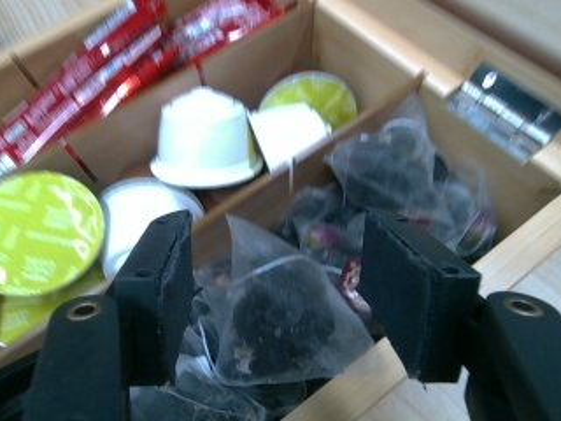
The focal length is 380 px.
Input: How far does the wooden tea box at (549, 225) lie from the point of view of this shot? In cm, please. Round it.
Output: 13 cm
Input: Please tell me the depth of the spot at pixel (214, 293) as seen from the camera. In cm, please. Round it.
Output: 13 cm
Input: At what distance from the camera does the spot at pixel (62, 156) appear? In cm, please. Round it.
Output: 16 cm
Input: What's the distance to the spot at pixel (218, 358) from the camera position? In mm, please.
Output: 125 mm
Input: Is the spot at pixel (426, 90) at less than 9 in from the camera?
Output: yes
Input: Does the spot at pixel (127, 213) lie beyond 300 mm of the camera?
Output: no
